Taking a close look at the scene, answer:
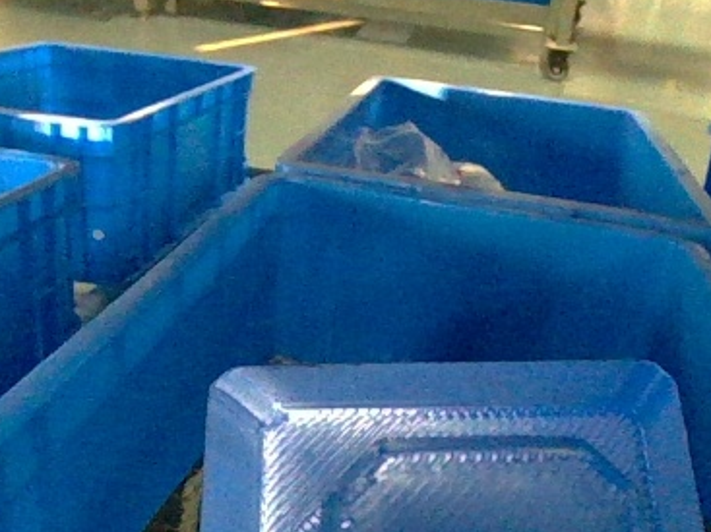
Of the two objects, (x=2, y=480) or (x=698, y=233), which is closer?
(x=2, y=480)

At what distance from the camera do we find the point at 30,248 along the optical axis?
53.9 centimetres

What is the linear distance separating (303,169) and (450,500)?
560 millimetres

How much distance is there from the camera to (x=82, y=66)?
1106 millimetres

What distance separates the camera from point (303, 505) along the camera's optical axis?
64 millimetres

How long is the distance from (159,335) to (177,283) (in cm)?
3.2

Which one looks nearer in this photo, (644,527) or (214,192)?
(644,527)

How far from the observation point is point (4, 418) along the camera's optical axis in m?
0.281

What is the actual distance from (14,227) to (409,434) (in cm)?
50.8

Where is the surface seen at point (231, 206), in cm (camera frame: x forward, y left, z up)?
(52.9, 8.4, 4.0)

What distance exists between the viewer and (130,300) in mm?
379

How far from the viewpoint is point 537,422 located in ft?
0.218

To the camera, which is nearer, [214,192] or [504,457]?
[504,457]

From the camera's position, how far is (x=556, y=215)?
22.94 inches

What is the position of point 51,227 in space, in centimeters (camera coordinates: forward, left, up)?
(56.1, 21.8, 2.8)

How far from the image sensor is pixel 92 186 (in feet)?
2.348

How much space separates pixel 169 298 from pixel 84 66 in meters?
0.805

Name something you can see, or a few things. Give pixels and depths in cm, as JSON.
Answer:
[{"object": "empty blue bin", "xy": [16, 498], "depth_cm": 28.4}]
